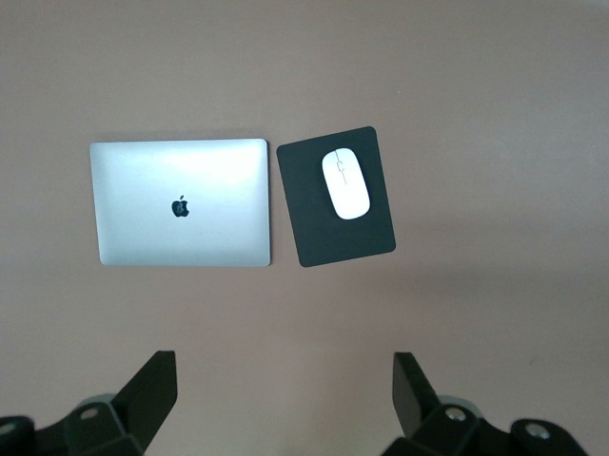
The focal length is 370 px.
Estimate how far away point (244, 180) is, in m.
0.608
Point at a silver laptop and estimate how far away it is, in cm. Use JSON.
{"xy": [181, 203], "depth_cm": 62.3}
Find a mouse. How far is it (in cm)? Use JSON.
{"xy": [343, 176], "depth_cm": 58.2}
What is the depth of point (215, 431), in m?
0.690
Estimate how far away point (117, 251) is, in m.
0.648
